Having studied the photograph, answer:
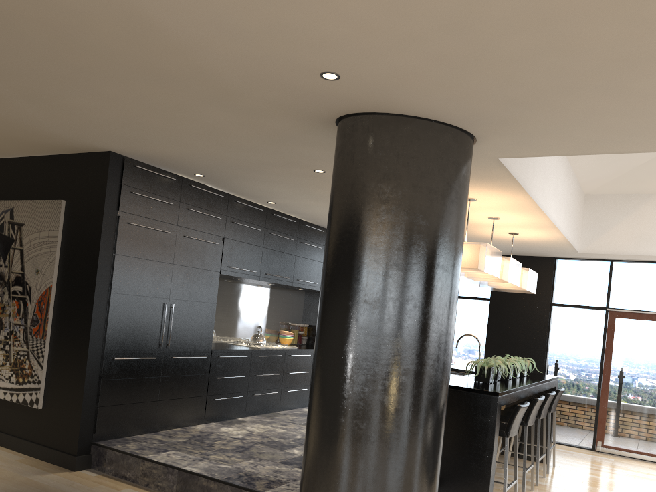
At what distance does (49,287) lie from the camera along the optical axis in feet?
17.2

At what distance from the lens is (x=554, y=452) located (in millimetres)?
6870

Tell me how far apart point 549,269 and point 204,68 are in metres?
7.02

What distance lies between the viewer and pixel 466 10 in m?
2.32

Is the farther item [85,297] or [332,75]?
[85,297]

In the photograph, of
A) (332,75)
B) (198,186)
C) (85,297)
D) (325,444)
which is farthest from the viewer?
(198,186)

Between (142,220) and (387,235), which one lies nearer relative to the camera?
(387,235)

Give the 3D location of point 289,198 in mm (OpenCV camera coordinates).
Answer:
(-420, -503, 6459)

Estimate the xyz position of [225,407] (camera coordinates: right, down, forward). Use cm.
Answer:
(-116, 181, 647)

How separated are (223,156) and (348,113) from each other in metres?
1.67

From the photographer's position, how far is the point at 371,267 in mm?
3416

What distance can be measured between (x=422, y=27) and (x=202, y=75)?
1296 millimetres

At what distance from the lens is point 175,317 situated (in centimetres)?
579

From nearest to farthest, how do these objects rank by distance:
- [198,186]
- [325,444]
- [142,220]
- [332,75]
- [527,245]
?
[332,75], [325,444], [142,220], [198,186], [527,245]

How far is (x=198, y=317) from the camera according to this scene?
6075mm

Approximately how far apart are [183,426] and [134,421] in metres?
0.70

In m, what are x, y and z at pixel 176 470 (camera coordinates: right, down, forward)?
(-1.19, 1.75, 4.46)

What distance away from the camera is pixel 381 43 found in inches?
105

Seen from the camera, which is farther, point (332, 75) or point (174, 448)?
point (174, 448)

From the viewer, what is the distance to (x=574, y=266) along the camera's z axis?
875cm

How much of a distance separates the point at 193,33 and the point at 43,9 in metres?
0.65

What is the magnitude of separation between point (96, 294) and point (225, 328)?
2689 mm

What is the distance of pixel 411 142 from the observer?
350 cm
